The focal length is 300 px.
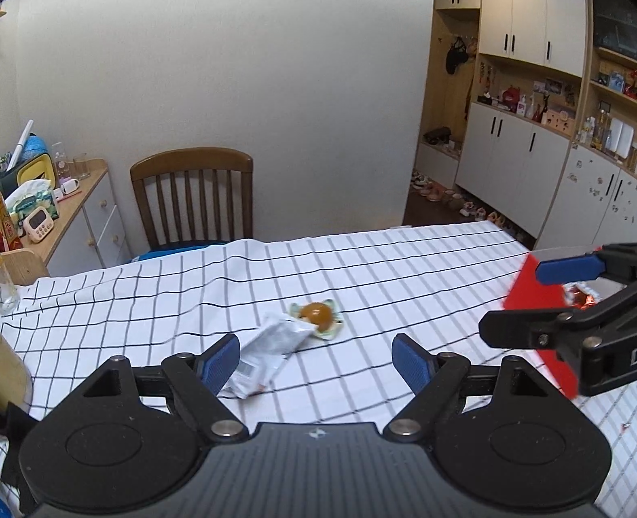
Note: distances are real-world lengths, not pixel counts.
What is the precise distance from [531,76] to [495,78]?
37.3 centimetres

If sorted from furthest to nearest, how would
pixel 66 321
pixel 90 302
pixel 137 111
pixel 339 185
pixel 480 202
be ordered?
pixel 480 202, pixel 339 185, pixel 137 111, pixel 90 302, pixel 66 321

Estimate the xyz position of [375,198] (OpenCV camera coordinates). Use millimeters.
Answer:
(261, -281, 1365)

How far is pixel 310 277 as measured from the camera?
18.14 inches

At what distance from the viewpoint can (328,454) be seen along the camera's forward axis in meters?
0.049

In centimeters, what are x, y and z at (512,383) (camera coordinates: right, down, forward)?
(5.8, 3.7, 7.2)

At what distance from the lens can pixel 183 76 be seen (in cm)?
79.5

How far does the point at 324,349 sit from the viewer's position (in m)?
0.353

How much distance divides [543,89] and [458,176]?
117.5cm

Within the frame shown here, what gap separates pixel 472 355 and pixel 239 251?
383 mm

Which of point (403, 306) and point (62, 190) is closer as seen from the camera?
point (403, 306)

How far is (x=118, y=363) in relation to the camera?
0.080 meters

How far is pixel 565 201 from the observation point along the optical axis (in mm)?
1511

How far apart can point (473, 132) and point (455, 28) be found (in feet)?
4.177

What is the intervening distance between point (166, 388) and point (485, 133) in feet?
8.677

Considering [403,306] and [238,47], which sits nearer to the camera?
[403,306]

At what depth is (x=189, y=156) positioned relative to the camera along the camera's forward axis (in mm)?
913

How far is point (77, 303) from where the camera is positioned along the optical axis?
36.4cm

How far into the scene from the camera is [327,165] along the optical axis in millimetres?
1186

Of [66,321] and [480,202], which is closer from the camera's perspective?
[66,321]

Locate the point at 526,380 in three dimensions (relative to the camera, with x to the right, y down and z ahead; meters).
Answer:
(0.064, 0.036, 0.071)

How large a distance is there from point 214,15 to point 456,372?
1.107 metres

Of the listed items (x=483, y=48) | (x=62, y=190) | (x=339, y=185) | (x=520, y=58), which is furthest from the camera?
(x=483, y=48)
